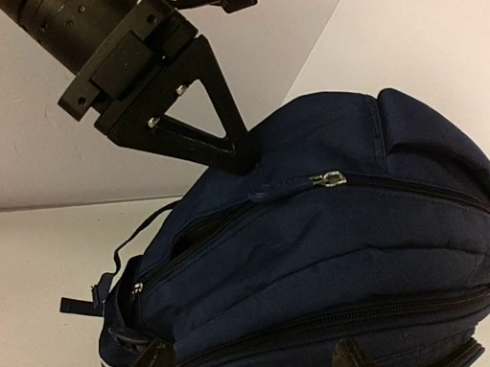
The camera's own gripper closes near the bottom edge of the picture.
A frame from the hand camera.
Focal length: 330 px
Within 0.9 inches, is the end effector aimed at the bag at column 360, row 235? Answer: nope
Within 2 inches, is the end effector aimed at the zip at column 375, row 311? Answer: nope
Please estimate how far the bag at column 360, row 235 lies ahead of the gripper tips along its pointing axis. Answer: 3.0 inches in the pointing direction.
How far does the zip at column 375, row 311 lie from the point of view of this shot? Answer: About 6.2 inches.
